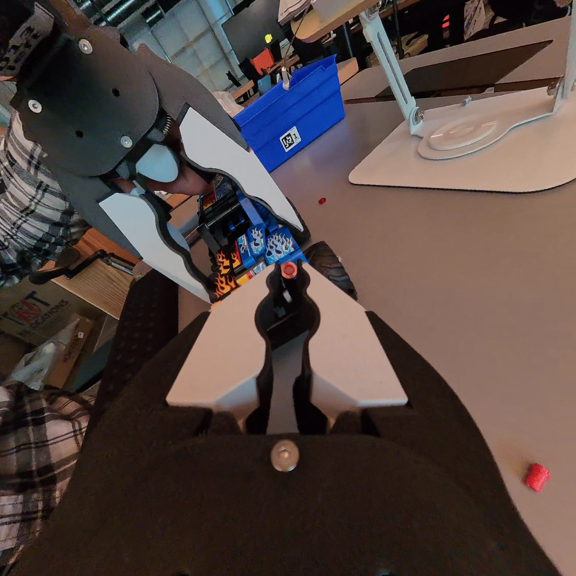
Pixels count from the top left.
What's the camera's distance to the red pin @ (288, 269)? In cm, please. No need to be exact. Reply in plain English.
About 14 cm from the camera.
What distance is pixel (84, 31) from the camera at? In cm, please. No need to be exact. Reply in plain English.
12 cm from the camera.
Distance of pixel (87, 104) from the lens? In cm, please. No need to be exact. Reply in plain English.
It's about 13 cm away.
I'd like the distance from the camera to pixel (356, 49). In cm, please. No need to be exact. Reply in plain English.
Close to 207 cm.
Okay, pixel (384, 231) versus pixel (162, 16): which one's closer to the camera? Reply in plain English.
Pixel (384, 231).
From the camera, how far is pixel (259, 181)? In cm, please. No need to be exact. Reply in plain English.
It's about 16 cm away.
